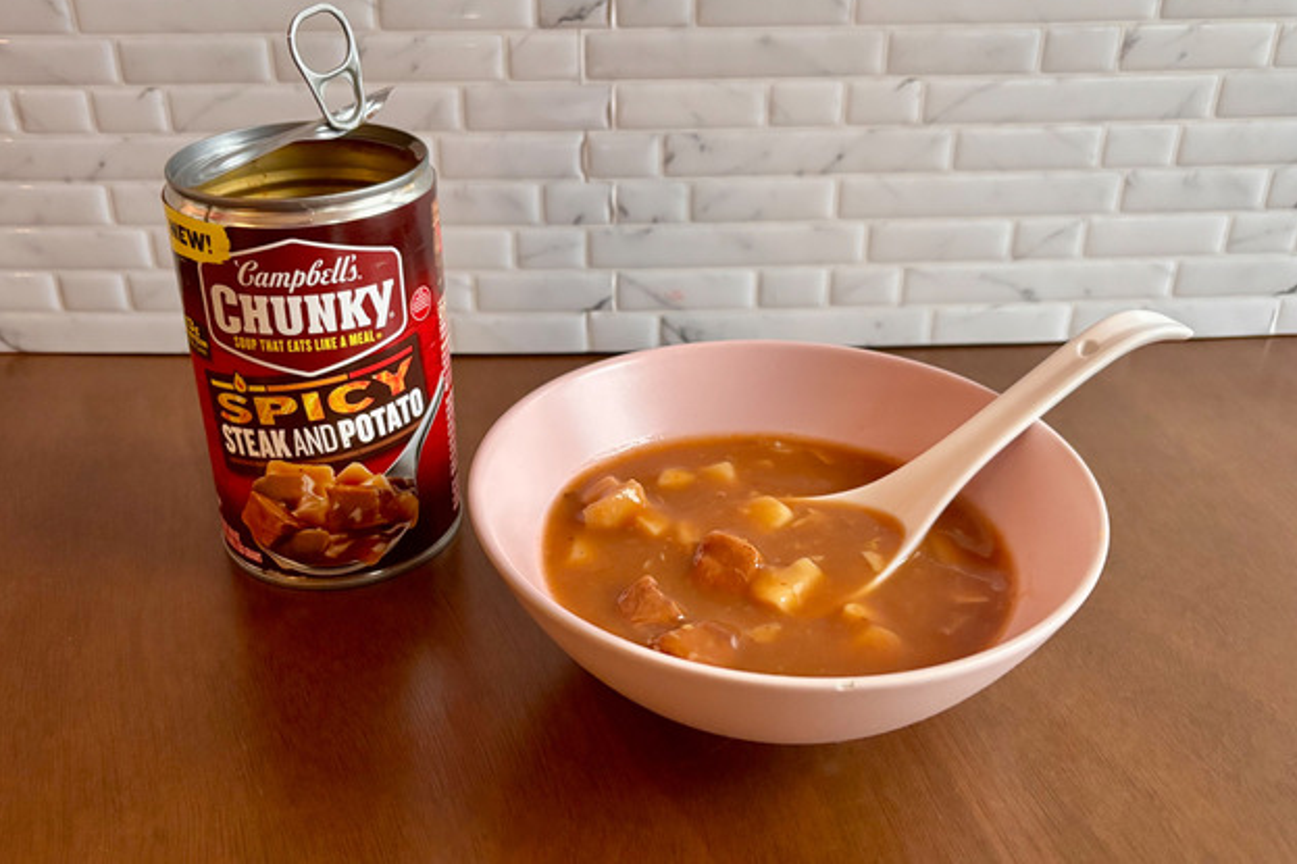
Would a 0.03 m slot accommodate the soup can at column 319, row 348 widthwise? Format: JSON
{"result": false}
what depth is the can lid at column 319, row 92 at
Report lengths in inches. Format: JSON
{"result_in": 21.0}
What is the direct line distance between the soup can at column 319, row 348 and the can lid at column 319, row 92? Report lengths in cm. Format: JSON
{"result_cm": 7.4}
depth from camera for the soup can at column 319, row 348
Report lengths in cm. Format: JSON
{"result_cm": 52.0}
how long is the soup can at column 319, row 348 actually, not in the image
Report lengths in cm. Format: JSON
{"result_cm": 13.1}
